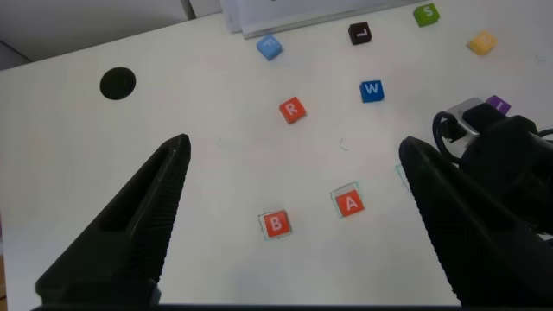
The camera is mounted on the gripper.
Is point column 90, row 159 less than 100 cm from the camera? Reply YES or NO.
YES
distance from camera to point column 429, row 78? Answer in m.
0.45 m
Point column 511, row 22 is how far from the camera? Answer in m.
0.47 m
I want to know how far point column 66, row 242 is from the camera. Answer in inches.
16 in
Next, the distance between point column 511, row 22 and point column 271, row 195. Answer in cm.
50 cm
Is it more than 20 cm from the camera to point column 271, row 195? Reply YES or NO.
YES
